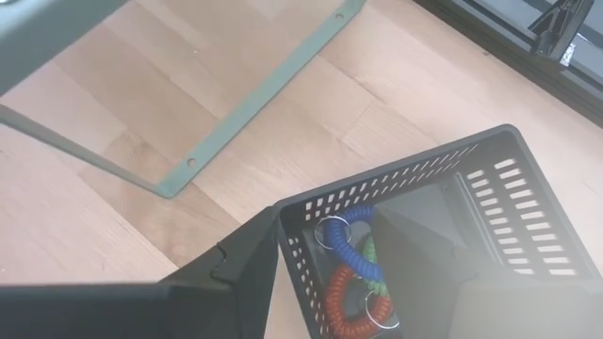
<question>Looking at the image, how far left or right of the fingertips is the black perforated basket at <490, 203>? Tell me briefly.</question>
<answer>Around 4.7 inches right.</answer>
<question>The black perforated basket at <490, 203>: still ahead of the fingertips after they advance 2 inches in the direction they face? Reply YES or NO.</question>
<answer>YES.</answer>
